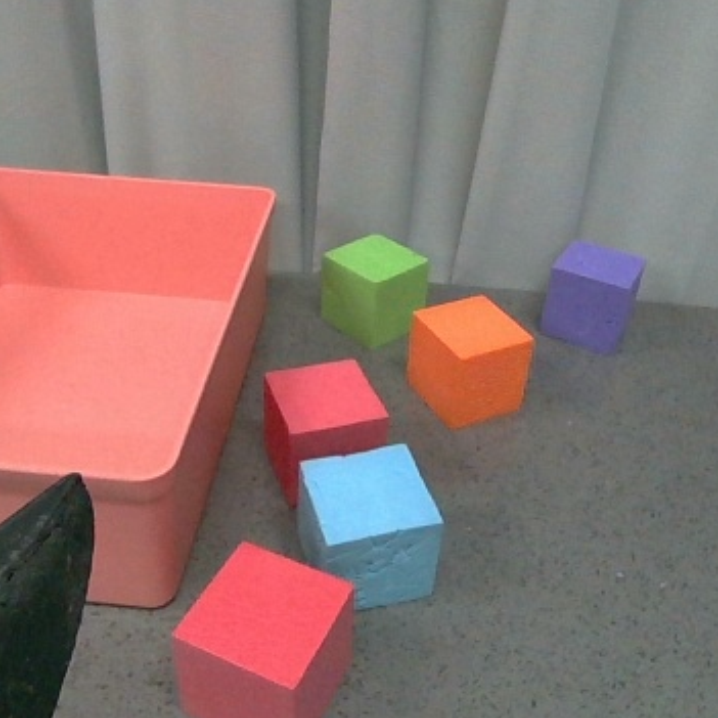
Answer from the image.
For the fingers to point straight at the red block @ column 260, row 649, how much horizontal and vertical travel is needed?
=> Left: 0.048 m, then down: 0.205 m.
How much should the claw move across and up or down to aim at the cracked blue block @ column 369, row 526?
=> Left: 0.002 m, then down: 0.205 m.
how far ahead along the gripper direction is the red block @ column 260, row 649
=> 0.152 m.
